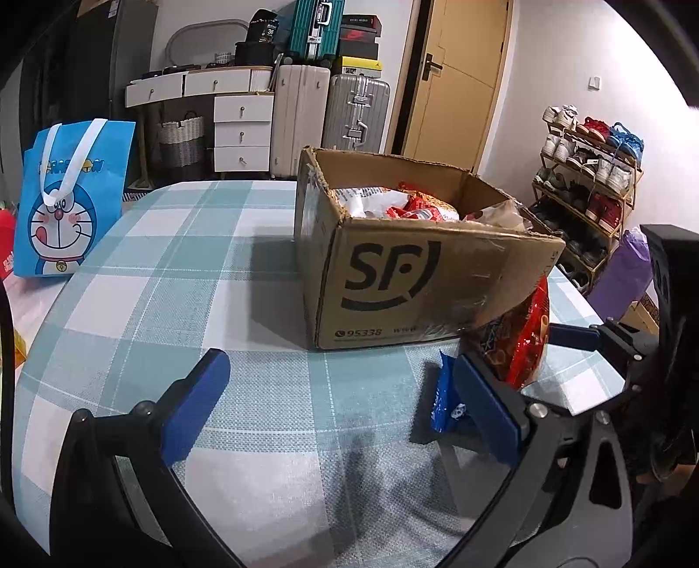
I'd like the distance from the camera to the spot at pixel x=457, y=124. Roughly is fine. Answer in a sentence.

Measured from the camera, the spot at pixel x=457, y=124 is 275 cm away.

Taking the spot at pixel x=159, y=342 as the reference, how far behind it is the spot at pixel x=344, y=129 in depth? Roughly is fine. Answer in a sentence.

The depth of the spot at pixel x=344, y=129 exceeds that of the spot at pixel x=159, y=342 by 186 cm.

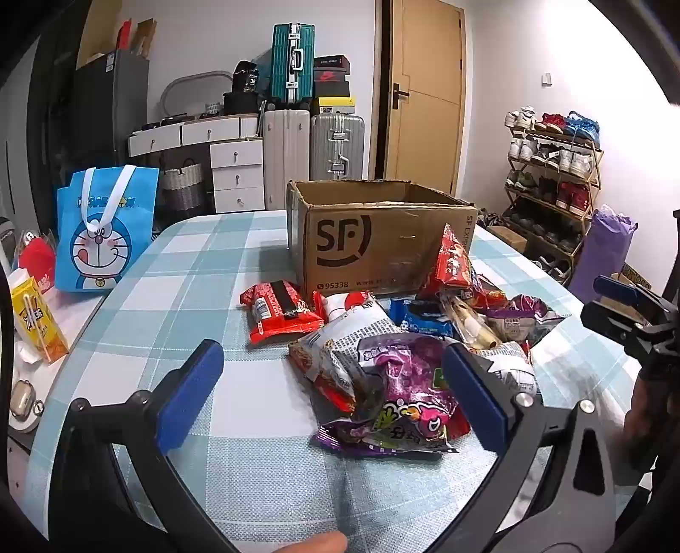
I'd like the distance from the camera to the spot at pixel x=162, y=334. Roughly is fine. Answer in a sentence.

Measured from the camera, the spot at pixel x=162, y=334 is 31 cm away.

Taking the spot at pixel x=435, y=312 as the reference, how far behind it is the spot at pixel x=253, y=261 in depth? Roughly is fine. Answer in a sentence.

The depth of the spot at pixel x=253, y=261 exceeds that of the spot at pixel x=435, y=312 by 18 cm.

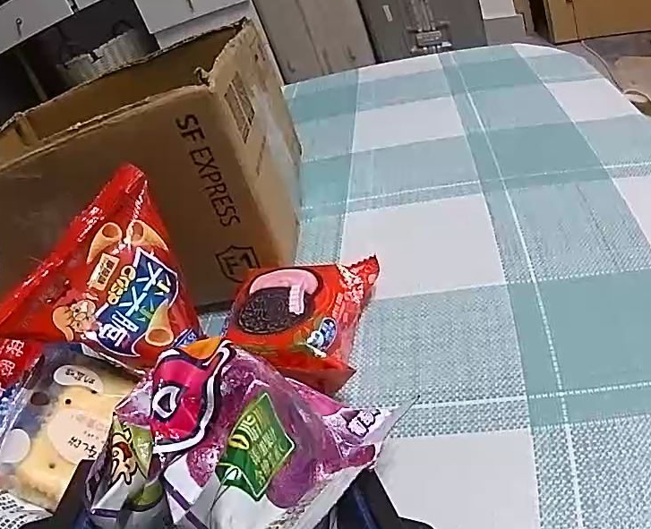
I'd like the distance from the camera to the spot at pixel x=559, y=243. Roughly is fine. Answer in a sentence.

Measured from the camera, the spot at pixel x=559, y=243 is 26 cm away.

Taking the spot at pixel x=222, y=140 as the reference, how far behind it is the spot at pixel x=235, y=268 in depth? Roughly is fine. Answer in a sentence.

The depth of the spot at pixel x=235, y=268 exceeds that of the spot at pixel x=222, y=140 by 4 cm.

